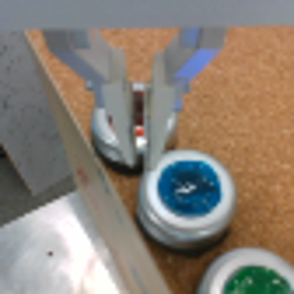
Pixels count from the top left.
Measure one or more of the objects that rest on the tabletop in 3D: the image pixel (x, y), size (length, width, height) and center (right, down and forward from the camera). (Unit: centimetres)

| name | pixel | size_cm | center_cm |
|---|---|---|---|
| silver jar | [187, 201] | [6.3, 6.2, 4.7] | [2.7, 4.1, 26.1] |

